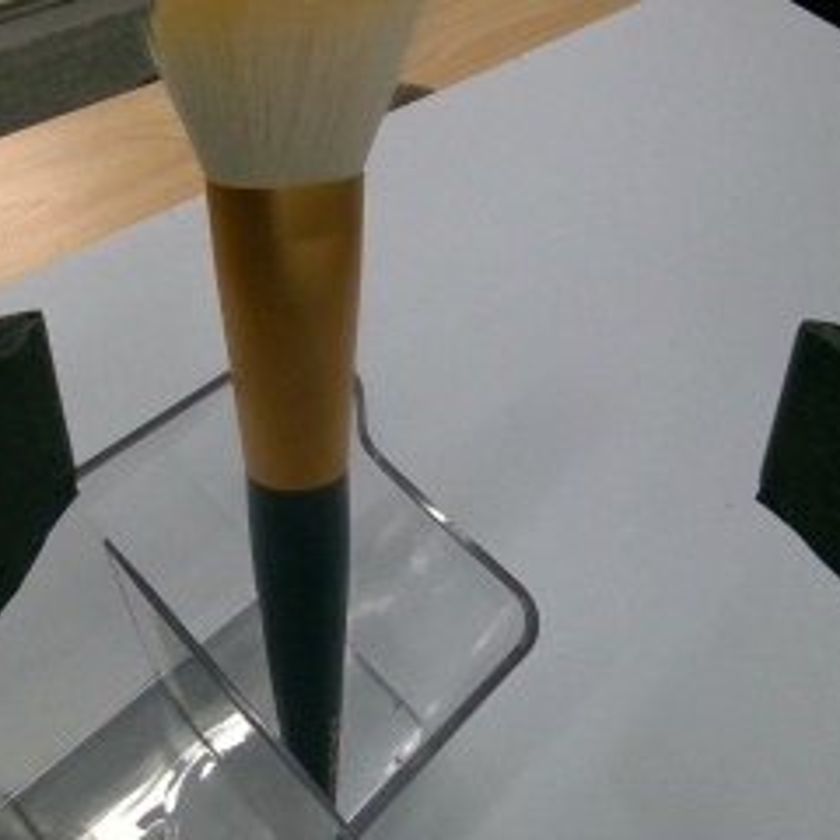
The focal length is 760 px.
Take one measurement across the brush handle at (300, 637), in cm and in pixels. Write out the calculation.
Real size ≈ 1.4 cm
Edges: (267, 637), (344, 637)
Size in pixels = 344 - 267 = 77 px
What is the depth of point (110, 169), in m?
0.326
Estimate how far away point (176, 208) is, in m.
0.290
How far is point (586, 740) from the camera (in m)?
0.195
